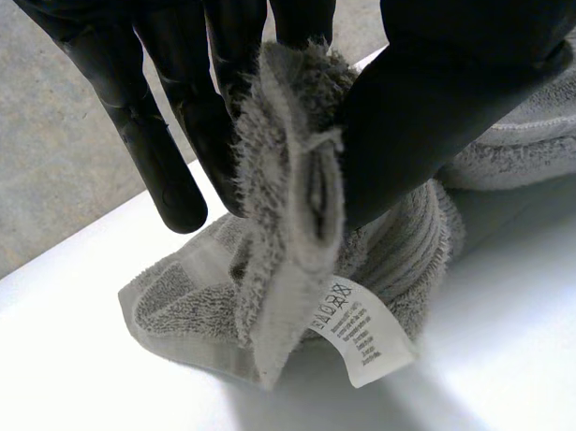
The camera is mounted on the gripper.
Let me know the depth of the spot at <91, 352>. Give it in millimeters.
326
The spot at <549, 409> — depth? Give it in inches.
7.2
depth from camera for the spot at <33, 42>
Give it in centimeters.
53.0
